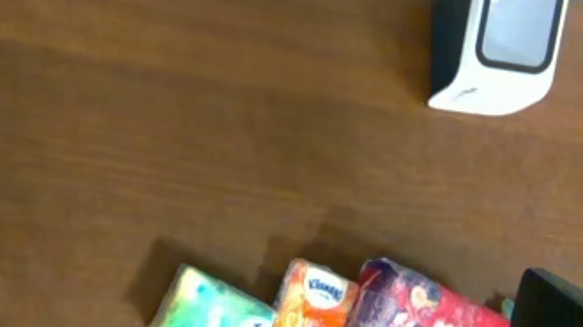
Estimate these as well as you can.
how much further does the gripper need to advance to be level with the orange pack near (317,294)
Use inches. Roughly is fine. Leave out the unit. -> 10
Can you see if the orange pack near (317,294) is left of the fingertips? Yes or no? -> no
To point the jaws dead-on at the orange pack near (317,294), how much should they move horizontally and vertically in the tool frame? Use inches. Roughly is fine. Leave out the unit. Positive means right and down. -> 2, 9
